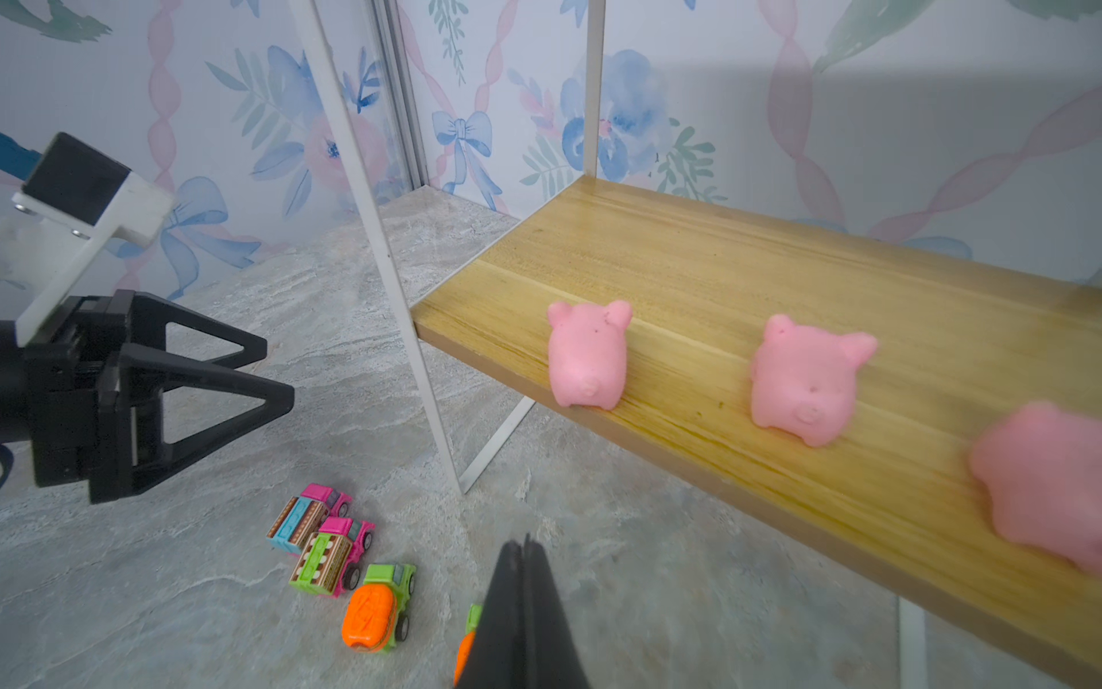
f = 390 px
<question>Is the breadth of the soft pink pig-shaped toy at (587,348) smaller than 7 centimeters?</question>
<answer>Yep.</answer>
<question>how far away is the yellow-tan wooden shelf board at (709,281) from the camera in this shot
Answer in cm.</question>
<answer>20.8 centimeters.</answer>
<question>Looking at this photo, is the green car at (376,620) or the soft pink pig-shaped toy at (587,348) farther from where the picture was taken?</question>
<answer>The green car.</answer>
